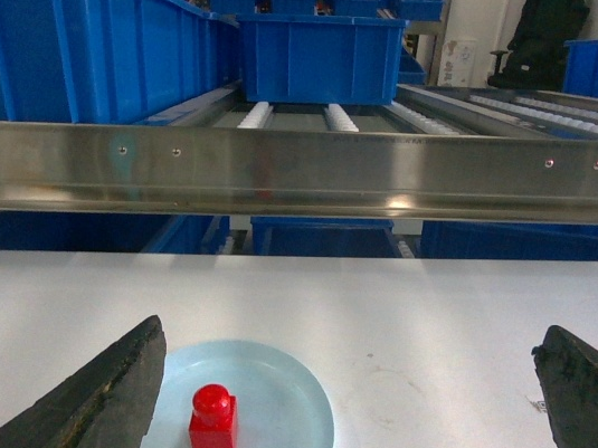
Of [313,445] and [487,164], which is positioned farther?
[487,164]

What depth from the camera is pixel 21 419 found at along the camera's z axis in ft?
0.233

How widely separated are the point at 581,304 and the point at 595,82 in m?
0.972

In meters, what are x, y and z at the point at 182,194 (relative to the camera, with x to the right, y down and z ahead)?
(-0.129, -0.032, 0.505)

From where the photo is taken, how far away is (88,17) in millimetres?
443

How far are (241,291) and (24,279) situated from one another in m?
0.256

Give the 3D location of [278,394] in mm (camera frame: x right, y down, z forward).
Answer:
(-17, 151, 391)

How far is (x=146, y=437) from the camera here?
349 mm

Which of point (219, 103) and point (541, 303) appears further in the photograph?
point (219, 103)

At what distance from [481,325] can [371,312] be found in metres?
0.120

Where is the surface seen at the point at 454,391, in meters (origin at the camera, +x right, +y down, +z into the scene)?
(0.141, 0.153, 0.399)

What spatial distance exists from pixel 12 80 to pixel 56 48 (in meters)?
0.062

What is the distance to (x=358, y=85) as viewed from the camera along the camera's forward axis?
0.951 metres

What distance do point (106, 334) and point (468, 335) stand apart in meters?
0.375

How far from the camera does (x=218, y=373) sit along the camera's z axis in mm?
407

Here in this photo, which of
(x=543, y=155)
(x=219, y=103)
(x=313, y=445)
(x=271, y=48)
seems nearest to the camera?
(x=313, y=445)

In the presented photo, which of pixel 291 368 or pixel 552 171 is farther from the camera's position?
pixel 552 171

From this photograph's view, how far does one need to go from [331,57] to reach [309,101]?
0.099m

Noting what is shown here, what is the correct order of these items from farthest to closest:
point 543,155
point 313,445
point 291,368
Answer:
point 543,155, point 291,368, point 313,445

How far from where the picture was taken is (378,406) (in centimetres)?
38.3

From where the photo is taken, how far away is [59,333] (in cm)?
45.7

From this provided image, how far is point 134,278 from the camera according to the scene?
53.8 centimetres

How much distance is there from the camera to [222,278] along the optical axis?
543 millimetres
